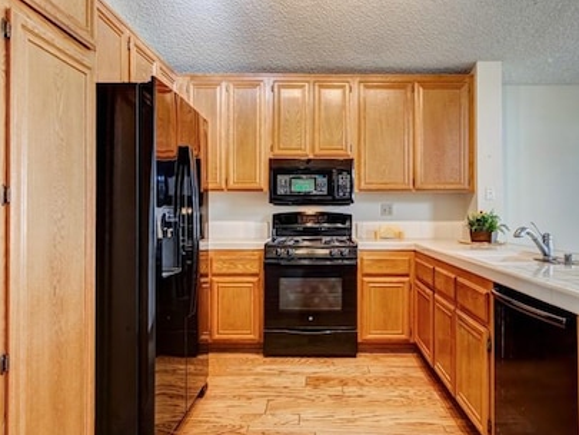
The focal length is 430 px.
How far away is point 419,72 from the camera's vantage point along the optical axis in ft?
12.4

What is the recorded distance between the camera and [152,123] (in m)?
1.97

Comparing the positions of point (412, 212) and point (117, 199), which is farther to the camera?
point (412, 212)

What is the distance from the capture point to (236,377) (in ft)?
10.4

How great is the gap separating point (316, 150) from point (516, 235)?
2.05 m

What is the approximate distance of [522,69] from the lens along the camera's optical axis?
12.2 ft

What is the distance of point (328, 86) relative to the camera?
12.6 feet

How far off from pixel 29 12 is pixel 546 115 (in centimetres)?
430

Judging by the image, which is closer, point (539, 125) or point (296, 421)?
point (296, 421)

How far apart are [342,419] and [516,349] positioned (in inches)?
46.8

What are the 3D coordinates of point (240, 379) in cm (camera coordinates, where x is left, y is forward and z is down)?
(33, 312, 114)

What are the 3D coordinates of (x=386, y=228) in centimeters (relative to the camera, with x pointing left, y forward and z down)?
(-95, 410, 10)

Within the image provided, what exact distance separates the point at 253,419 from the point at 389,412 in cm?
78

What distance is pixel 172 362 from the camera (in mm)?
2243

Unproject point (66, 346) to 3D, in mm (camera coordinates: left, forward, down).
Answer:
(829, 1736, 485)

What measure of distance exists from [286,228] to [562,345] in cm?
297

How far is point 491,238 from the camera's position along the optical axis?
352cm

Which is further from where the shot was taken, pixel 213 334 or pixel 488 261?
pixel 213 334

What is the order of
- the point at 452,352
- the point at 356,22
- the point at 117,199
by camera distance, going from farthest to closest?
the point at 356,22
the point at 452,352
the point at 117,199

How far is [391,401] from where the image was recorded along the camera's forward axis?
2667 mm

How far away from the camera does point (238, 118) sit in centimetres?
392

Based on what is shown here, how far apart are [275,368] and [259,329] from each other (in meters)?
0.43

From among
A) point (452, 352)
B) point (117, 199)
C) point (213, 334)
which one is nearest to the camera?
point (117, 199)
